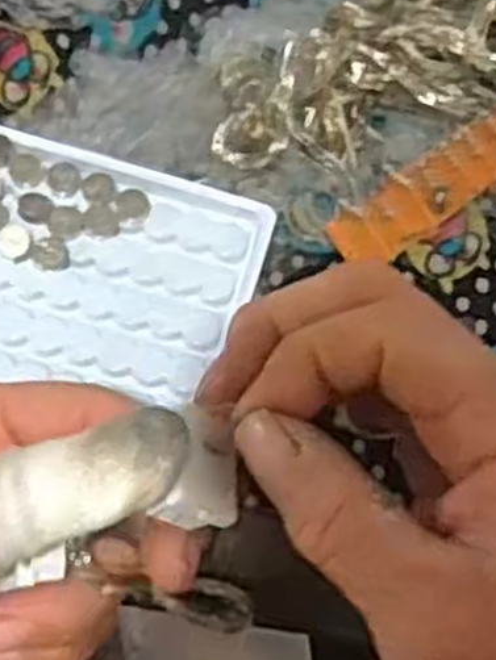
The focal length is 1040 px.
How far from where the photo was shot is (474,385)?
22.2 cm

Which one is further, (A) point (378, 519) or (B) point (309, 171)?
(B) point (309, 171)

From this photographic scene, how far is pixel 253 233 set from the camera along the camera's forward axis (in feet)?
1.146

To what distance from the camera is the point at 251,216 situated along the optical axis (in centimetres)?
35.0

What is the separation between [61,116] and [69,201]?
0.119 ft

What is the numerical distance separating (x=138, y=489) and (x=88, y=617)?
0.048 m

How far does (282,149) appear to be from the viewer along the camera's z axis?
1.157 feet

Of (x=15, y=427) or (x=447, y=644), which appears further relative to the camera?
(x=15, y=427)

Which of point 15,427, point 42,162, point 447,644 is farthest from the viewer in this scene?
point 42,162

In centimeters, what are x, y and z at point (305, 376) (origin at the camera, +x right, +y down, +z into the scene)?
(1.3, 1.0, 23.9)

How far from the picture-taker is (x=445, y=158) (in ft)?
1.136

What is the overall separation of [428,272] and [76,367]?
0.121 m

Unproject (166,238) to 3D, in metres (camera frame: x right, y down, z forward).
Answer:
(-0.027, -0.031, 0.347)

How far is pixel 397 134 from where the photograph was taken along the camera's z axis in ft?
1.190

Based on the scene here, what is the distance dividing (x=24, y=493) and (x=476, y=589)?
0.324ft

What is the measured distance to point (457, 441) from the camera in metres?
0.224

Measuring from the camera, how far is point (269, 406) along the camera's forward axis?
0.785ft

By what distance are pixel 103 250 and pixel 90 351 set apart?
3.5cm

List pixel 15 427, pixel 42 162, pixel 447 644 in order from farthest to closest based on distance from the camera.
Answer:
pixel 42 162
pixel 15 427
pixel 447 644

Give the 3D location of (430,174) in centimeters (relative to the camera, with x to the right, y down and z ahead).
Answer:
(6.1, -5.2, 34.6)

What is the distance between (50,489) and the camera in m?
0.232

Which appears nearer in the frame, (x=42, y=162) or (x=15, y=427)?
(x=15, y=427)

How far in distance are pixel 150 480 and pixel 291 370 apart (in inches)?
1.58
